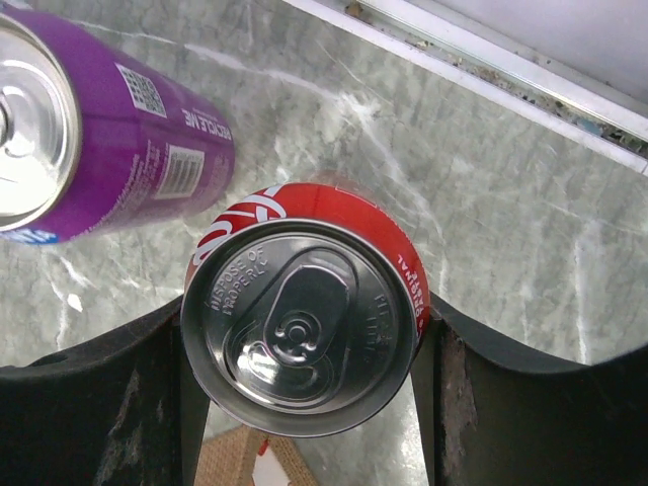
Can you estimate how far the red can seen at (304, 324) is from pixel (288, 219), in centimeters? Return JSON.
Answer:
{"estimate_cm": 2.5}
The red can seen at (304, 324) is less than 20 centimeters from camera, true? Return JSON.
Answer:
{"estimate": true}
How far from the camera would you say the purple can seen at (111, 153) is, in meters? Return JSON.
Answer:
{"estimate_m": 0.105}
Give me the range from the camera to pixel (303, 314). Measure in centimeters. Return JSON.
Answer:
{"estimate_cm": 9.1}
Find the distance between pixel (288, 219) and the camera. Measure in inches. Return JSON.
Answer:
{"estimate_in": 3.4}
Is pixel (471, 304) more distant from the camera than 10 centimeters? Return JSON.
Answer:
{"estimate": true}
